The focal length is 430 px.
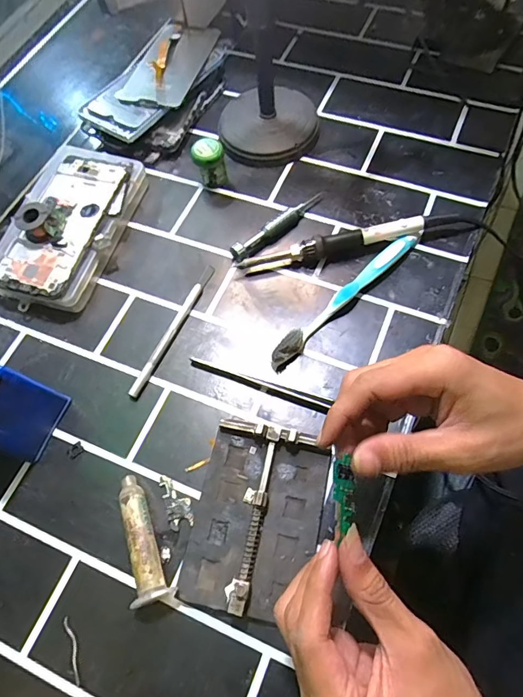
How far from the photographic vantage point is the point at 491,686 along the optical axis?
36.3 cm

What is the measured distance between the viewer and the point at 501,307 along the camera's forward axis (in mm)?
1260

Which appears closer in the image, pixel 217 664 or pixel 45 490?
pixel 217 664

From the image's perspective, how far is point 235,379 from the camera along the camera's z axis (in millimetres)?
360

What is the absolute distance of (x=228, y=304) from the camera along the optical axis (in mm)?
398

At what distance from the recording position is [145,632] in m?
0.288

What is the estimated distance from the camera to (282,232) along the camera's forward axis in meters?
0.423

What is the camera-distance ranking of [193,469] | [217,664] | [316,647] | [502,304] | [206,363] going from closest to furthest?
[316,647]
[217,664]
[193,469]
[206,363]
[502,304]

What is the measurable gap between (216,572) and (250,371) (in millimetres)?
154

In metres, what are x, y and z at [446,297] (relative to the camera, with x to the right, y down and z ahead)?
(0.165, -0.045, 0.383)

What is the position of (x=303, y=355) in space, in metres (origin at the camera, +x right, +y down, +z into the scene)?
(0.036, 0.006, 0.368)

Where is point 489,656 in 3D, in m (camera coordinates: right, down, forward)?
(0.208, 0.281, 0.375)

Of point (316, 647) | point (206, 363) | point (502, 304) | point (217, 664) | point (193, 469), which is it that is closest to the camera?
point (316, 647)

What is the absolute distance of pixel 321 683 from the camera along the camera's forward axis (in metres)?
0.180

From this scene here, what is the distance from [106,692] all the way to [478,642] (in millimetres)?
327

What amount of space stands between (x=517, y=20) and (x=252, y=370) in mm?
559

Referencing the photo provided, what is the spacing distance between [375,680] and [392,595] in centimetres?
3.7

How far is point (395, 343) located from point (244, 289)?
0.143 meters

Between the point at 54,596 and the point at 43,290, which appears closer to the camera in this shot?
the point at 54,596

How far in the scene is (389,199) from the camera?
435 mm

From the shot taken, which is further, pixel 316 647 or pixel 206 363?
pixel 206 363

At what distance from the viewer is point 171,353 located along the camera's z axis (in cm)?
38.1

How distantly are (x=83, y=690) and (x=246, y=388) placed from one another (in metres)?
0.230
